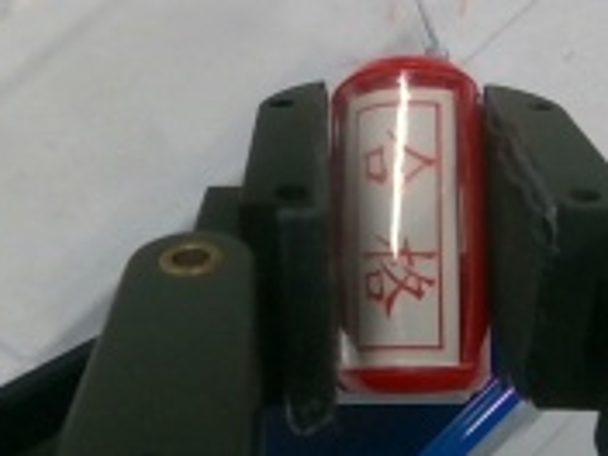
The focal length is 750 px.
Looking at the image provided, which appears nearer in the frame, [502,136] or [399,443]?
[502,136]

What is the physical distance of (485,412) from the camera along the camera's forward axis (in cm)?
17.9

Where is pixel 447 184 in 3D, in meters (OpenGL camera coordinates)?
(0.020, 0.006, -0.103)

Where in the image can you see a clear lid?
(84,101)

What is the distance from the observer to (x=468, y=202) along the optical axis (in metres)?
0.10

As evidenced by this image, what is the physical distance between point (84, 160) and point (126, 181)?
0.01 meters

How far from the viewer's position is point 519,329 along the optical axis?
9.1 cm

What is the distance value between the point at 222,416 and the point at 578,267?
1.74 inches

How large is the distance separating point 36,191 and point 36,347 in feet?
0.15

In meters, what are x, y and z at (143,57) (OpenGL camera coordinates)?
(-0.050, 0.054, -0.239)

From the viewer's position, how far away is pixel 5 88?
0.24 metres

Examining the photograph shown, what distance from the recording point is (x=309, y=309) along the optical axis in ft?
0.28

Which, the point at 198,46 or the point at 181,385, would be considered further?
the point at 198,46

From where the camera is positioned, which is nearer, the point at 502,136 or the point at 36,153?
the point at 502,136

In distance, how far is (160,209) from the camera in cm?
22.4

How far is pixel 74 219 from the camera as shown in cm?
22.6

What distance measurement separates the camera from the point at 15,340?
0.716 feet

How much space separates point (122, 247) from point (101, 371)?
6.34 inches
